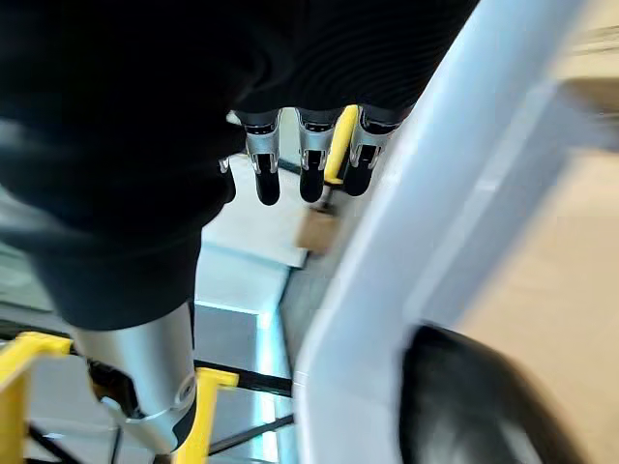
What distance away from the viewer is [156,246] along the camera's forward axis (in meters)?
0.07

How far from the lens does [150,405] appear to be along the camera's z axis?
0.10 m

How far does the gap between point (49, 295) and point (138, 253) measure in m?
0.03

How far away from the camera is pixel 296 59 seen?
0.07m

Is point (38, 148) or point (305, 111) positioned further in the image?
point (305, 111)

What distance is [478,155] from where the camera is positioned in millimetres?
244

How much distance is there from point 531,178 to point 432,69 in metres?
0.23

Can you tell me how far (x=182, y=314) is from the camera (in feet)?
0.29

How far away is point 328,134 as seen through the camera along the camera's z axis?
0.16m

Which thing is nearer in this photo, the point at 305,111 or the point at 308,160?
the point at 305,111

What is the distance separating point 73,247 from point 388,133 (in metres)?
0.13

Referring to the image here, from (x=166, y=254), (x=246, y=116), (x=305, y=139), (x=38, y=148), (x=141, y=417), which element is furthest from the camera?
(x=305, y=139)

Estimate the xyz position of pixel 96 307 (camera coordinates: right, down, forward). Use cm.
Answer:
(-4.8, 1.4, 7.3)

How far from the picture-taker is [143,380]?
0.09 m

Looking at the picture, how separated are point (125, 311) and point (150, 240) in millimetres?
23

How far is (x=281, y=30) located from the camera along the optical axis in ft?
0.20

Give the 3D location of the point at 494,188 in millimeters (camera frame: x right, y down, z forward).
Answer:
(166, -50, 255)

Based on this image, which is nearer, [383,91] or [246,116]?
[383,91]

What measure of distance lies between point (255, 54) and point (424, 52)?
1.75 inches

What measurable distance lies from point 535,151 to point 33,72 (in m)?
0.30

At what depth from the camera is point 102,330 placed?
0.258 feet

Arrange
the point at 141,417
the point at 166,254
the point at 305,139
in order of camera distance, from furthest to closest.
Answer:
the point at 305,139 > the point at 141,417 > the point at 166,254

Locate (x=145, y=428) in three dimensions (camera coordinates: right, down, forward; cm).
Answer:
(-4.9, 6.0, 10.1)
